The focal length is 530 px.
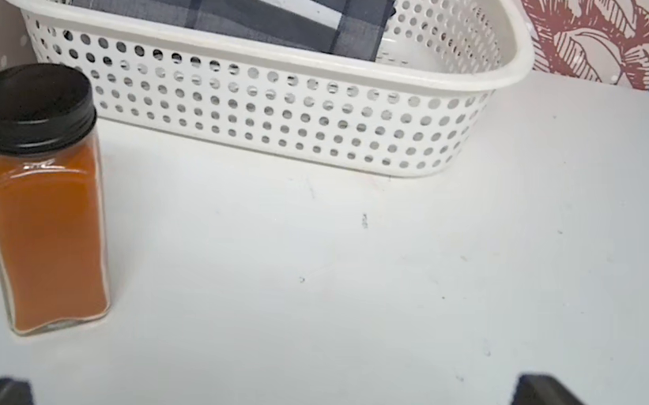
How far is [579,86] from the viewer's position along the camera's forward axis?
0.510 m

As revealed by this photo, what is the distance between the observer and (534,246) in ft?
1.101

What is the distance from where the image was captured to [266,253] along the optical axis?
295 millimetres

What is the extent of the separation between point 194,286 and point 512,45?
0.236 m

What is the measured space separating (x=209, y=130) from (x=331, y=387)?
0.171 metres

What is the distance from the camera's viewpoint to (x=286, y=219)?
318mm

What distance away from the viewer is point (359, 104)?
0.310m

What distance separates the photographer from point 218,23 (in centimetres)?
38.9

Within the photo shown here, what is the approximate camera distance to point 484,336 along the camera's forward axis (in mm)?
282

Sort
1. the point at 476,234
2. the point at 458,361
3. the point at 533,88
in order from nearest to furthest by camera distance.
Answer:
1. the point at 458,361
2. the point at 476,234
3. the point at 533,88

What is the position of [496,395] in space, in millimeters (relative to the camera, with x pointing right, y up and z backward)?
(73, -76, -260)

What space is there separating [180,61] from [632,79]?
0.436m

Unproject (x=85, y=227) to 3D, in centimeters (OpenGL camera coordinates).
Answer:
(-9.7, -0.9, -21.3)

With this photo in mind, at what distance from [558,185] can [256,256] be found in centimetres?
22.1

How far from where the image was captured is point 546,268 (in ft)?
1.064

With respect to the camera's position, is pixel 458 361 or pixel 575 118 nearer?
pixel 458 361

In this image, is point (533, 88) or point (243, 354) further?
point (533, 88)
